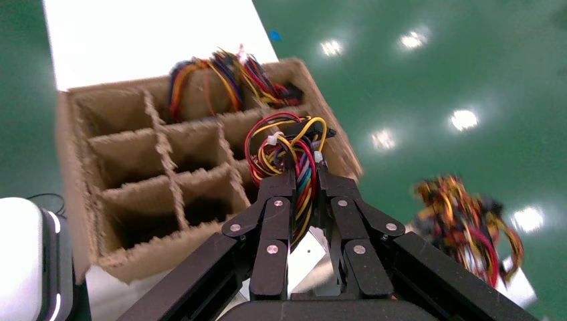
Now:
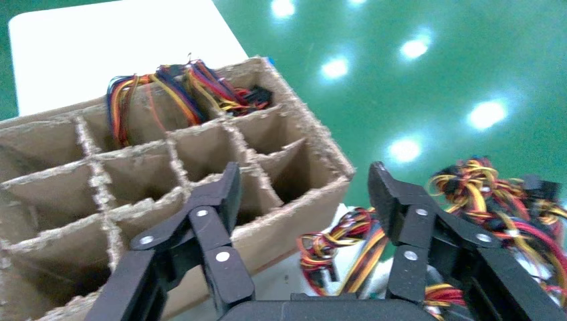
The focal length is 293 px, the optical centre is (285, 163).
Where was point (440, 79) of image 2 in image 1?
[431, 82]
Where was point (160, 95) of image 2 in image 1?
[214, 80]
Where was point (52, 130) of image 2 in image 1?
[122, 98]
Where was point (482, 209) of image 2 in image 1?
[450, 216]
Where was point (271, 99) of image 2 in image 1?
[302, 98]
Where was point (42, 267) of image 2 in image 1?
[114, 211]
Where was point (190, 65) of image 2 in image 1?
[241, 58]
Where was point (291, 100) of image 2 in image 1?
[320, 104]
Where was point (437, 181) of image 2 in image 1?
[418, 187]
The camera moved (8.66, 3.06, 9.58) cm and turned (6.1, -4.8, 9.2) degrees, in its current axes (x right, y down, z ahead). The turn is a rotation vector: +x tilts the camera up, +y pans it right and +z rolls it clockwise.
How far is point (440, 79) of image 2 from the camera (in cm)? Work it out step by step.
In image 1: (431, 82)
Lens distortion: small
Without the rotation = (431, 82) rotated by (-6.1, 4.8, -9.2) degrees = (445, 87)
Shift in y = 87 − 79 = 8 px, too small to triangulate
Estimated depth ≈ 208.4 cm
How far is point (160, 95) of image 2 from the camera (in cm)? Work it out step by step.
In image 1: (214, 80)
Lens distortion: small
Without the rotation = (214, 80) rotated by (-6.1, 4.8, -9.2) degrees = (231, 124)
Shift in x = 231 − 160 = 71 px
Pixels from centre = 231 − 285 = -54 px
Depth = (focal length × move right − pixels from centre × move ahead) / shift = (293 × 8.66 − (-54) × 9.58) / 71 = (2537.38 − (-517.32)) / 71 = 3054.7 / 71 = 43.0 cm
